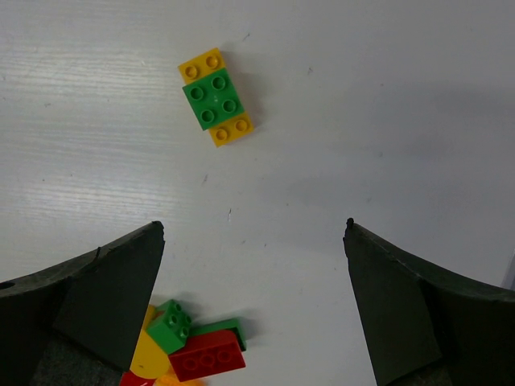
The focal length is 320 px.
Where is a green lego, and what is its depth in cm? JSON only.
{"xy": [212, 96], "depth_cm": 20.9}
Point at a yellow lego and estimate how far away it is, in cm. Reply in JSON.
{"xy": [210, 62], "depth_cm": 22.0}
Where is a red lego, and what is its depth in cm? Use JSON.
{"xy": [213, 353], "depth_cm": 28.2}
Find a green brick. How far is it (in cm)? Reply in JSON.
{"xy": [231, 325], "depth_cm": 29.6}
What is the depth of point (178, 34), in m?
0.23
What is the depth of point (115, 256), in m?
0.10
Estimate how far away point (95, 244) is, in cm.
27.8
